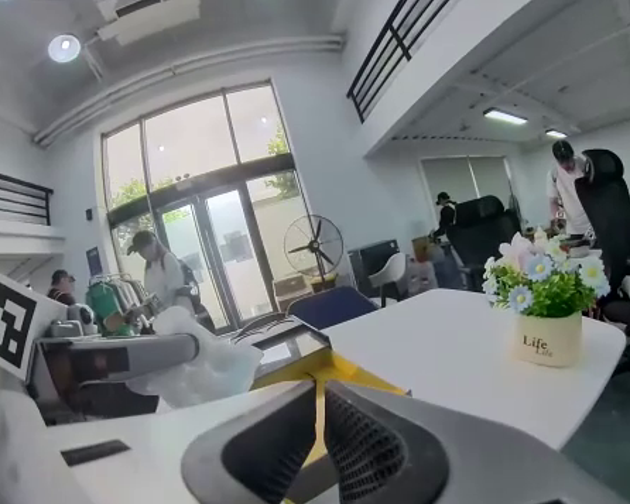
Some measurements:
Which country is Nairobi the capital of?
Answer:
Kenya
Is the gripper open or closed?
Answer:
Slightly open, nearly closed
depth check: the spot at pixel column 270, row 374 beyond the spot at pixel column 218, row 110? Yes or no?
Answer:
no
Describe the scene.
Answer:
A gripper faces a white table in a bright, high-ceilinged room with tall windows and glass doors. A pot of flowers sits on the table, and a large fan stands near the doors. Several people wearing caps are around the room, along with office chairs and a rack of clothes.
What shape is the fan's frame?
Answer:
Round
